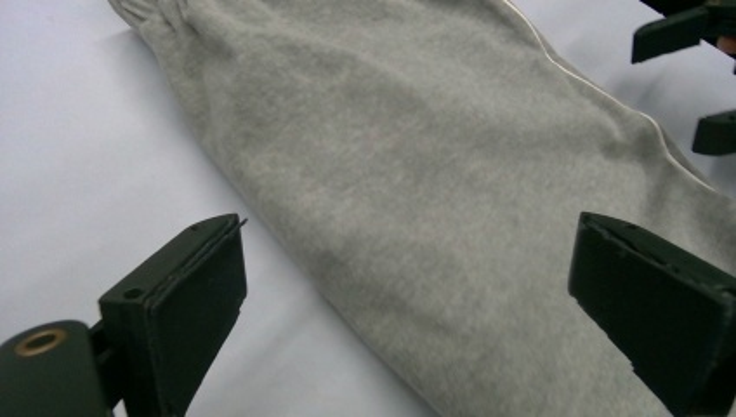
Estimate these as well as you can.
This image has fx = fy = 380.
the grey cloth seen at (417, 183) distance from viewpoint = 17.5 cm.
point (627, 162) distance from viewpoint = 22.5 cm.
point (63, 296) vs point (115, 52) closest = Point (63, 296).
